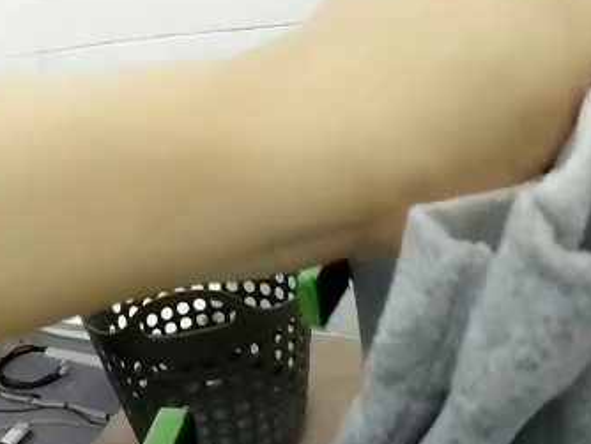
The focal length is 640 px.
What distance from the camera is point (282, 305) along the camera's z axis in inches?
22.54

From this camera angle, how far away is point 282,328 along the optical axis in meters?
0.584

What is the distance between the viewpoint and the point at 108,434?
699 millimetres

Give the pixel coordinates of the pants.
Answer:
(526, 359)

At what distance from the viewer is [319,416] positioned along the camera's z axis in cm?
72.0

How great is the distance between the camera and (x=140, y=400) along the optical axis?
57.9cm

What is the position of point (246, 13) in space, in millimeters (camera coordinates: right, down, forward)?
(-136, -599, 1765)

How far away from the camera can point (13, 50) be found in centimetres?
200.7

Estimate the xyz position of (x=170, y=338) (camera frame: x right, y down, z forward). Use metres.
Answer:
(-0.106, 0.100, 0.533)

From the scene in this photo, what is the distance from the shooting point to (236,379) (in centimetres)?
57.7

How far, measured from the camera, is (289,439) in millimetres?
667
